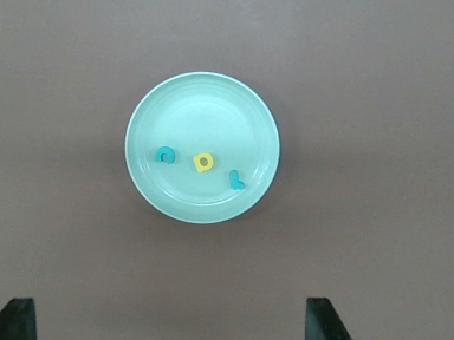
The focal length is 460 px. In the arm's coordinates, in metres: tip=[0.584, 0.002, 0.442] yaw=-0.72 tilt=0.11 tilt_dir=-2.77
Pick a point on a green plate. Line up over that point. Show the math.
Green plate: at (205, 105)
Spot straight below the gripper: (210, 119)
Error right in the picture ≈ -0.006 m
Error up in the picture ≈ 0.019 m
Picture right, in the arm's axes = (cos(yaw), sin(yaw)) = (cos(-0.72), sin(-0.72)) = (0.752, -0.659)
Picture up, in the arm's axes = (-sin(yaw), cos(yaw)) = (0.659, 0.752)
Move = error right · picture right + error up · picture up = -0.006 · (0.752, -0.659) + 0.019 · (0.659, 0.752) = (0.008, 0.018) m
Target = tip + move = (0.584, 0.002) + (0.008, 0.018) = (0.592, 0.020) m
Distance to move = √(0.008² + 0.018²) = 0.01970 m
Lined up already (within 0.02 m)? 0.01970 < 0.02, so yes
